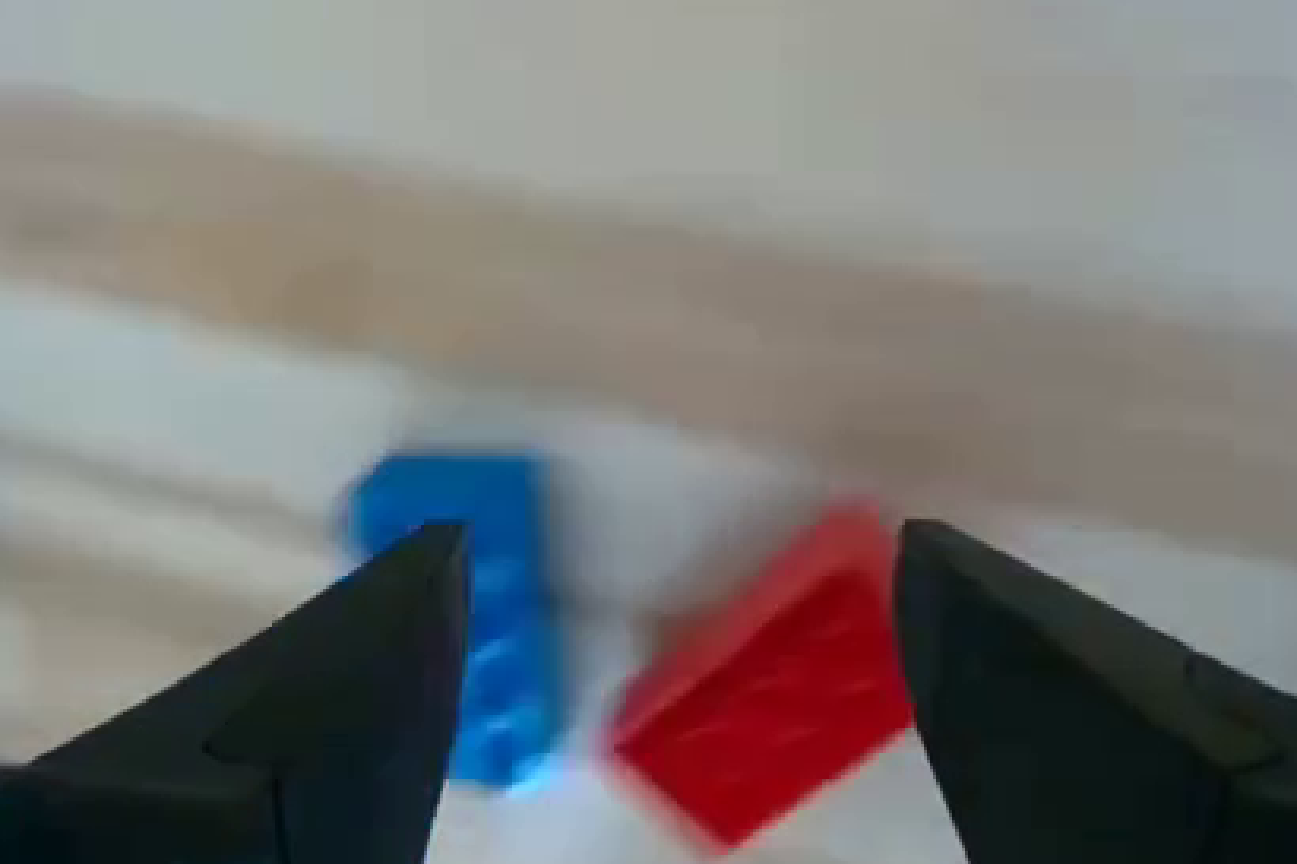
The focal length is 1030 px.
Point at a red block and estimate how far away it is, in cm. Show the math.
Position in the image: (770, 678)
Opposite edges: (718, 599), (846, 772)
Size in pixels = sqrt((846 - 718)**2 + (772 - 599)**2) = 215 px
True size ~ 3.8 cm
Depth = focal length * true size / size in pixels = 1030 * 3.8 / 215 = 18.2 cm
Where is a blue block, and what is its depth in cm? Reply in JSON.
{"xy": [510, 625], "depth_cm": 19.2}
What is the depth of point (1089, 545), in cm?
17.6
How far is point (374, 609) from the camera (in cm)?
8.2
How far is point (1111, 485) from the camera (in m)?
0.170
